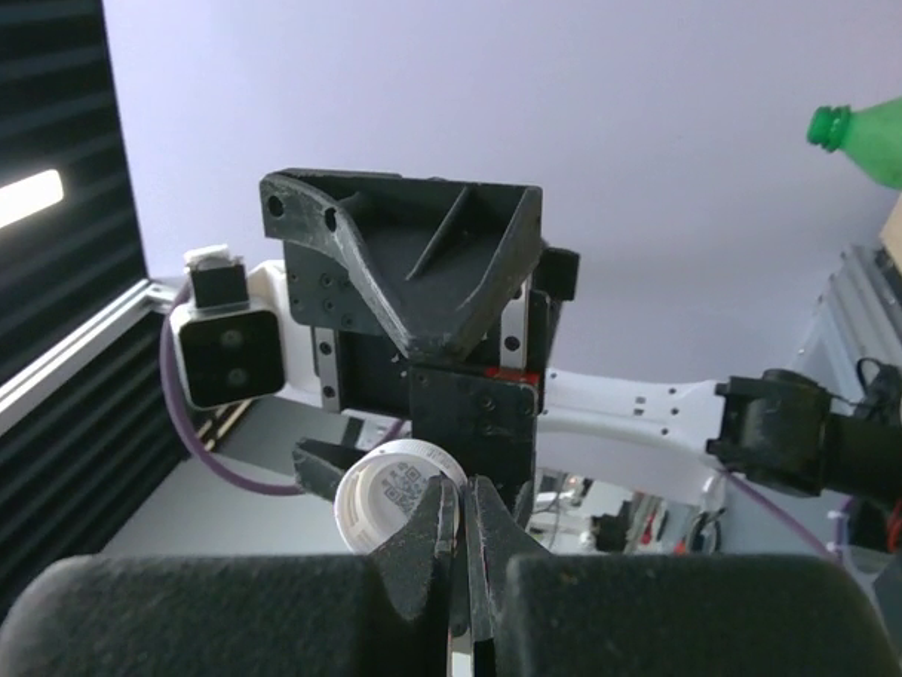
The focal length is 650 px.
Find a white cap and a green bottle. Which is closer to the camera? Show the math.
White cap: pixel (383, 483), depth ~ 15.0 cm
Green bottle: pixel (893, 135), depth ~ 41.3 cm
Comparison: 15.0 < 41.3
Closer: white cap
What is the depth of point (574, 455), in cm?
115.3
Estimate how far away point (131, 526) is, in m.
3.411
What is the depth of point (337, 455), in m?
0.261
